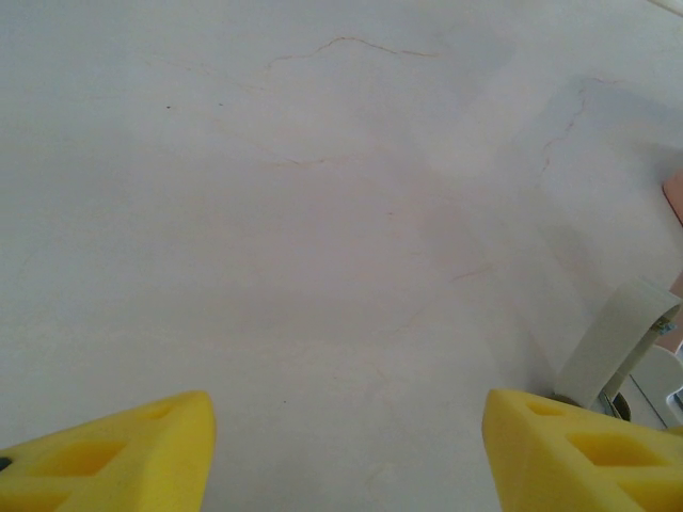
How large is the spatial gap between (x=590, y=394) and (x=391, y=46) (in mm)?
234

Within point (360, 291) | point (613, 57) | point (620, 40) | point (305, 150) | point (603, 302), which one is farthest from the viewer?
point (620, 40)

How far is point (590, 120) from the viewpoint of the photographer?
0.333 meters

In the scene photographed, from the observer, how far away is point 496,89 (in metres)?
0.302

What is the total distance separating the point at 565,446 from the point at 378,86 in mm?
229

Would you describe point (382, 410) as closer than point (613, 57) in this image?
Yes

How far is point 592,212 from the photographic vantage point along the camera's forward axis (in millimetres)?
274

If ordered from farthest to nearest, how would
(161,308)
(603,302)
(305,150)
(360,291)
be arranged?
(603,302)
(305,150)
(360,291)
(161,308)

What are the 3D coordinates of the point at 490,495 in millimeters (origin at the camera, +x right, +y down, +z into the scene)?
(57, 92, 159)

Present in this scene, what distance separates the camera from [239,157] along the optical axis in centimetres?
19.0

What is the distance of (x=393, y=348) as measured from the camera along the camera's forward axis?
17.4cm

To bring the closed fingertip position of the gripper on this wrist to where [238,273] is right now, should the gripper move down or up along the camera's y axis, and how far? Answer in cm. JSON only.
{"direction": "up", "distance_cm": 2.8}

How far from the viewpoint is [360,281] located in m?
0.183

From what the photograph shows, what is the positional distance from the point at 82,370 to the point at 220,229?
0.069 m

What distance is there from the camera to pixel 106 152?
16.7 centimetres

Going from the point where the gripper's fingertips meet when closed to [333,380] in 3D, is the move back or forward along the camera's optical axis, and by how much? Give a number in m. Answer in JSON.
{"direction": "forward", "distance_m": 0.065}

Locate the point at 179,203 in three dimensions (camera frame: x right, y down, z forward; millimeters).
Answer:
(-65, -21, 169)

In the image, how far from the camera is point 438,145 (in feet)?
0.809

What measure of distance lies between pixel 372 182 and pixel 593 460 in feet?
0.530

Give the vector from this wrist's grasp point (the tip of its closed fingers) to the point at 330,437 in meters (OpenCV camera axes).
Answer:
(-0.006, 0.030, 0.054)

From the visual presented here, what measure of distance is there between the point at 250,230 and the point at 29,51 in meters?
0.121

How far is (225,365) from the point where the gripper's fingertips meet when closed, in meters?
0.068

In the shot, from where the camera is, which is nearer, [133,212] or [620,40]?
[133,212]

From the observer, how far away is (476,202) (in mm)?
236

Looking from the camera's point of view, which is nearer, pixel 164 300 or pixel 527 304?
pixel 164 300

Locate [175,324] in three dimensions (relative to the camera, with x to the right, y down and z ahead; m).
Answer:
(-0.058, 0.024, 0.147)
